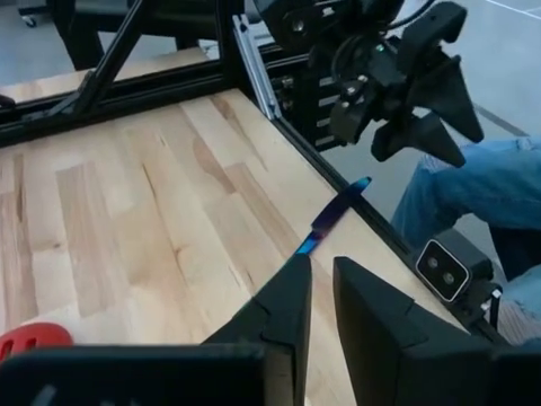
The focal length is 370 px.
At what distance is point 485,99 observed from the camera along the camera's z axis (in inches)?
67.97

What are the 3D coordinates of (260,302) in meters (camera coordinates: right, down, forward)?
(-0.002, 0.020, 0.074)

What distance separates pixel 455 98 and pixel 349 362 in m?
0.32

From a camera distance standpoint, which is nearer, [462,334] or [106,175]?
[462,334]

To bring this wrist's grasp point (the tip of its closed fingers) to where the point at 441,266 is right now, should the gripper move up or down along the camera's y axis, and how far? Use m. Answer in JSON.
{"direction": "down", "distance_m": 0.031}

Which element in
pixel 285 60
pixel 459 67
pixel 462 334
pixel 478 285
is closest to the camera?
pixel 462 334

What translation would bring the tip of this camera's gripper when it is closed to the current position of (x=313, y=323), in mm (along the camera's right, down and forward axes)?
(20, 79, 189)

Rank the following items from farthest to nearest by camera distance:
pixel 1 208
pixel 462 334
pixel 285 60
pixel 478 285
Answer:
1. pixel 285 60
2. pixel 1 208
3. pixel 478 285
4. pixel 462 334

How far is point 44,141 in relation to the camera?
0.48 meters

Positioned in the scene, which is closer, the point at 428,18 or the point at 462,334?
the point at 462,334

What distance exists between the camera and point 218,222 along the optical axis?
0.38 meters

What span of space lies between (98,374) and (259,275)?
299 millimetres

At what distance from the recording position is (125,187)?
41.8 cm

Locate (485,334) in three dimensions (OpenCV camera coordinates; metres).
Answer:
(0.172, 0.106, 0.281)

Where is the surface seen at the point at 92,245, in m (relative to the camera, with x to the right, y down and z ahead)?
(-0.172, 0.041, 0.362)

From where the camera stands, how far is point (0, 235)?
1.228 ft

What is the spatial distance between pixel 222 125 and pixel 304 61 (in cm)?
19.4

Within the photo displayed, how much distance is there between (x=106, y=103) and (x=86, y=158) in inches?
3.82

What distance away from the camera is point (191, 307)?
0.31 m

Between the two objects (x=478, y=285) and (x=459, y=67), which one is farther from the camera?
(x=459, y=67)

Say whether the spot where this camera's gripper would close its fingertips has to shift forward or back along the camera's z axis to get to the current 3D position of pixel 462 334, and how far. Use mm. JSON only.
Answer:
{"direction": "back", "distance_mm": 48}

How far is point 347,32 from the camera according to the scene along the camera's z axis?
37.7cm

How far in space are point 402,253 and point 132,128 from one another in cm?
38.1

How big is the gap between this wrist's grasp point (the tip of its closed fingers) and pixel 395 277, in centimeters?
24.2

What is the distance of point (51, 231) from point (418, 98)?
1.264 feet

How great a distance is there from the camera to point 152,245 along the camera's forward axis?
359 millimetres

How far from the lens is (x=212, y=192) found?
0.41m
